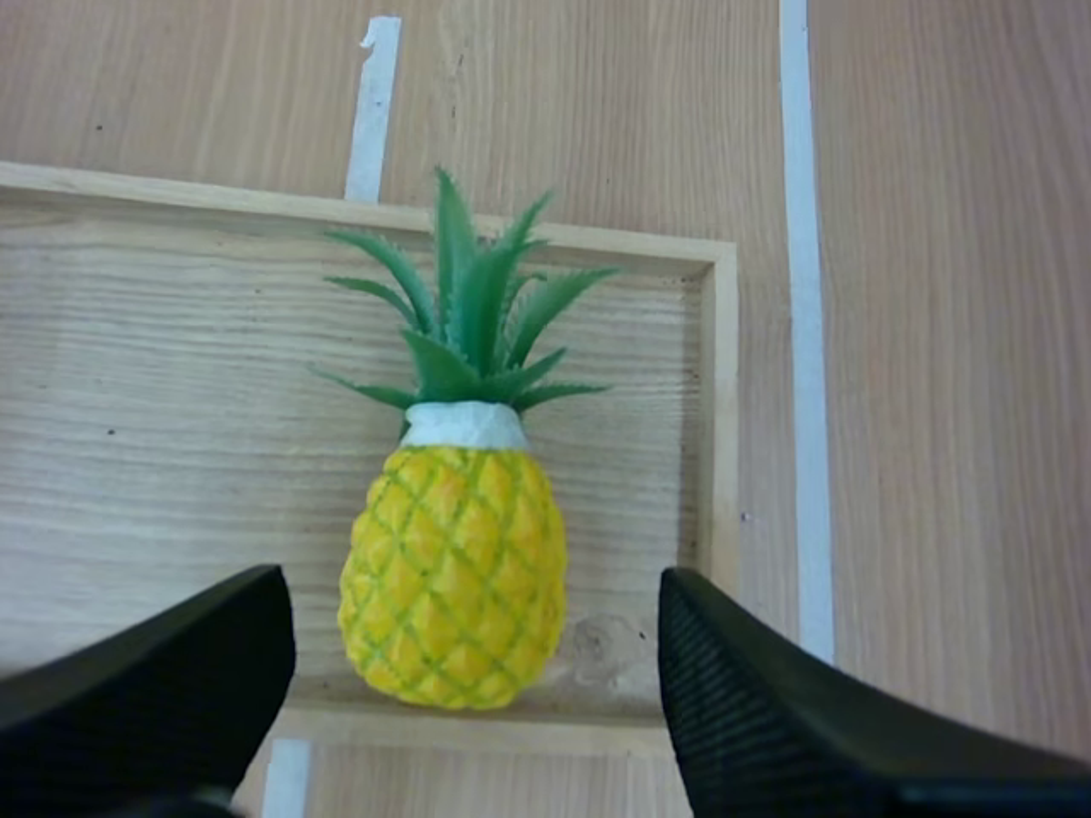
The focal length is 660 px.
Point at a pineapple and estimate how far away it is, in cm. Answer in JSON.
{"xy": [456, 571], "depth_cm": 14.7}
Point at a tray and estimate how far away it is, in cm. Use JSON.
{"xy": [155, 411], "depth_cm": 20.4}
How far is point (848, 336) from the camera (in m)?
0.240
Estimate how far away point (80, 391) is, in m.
0.204
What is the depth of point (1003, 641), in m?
0.222
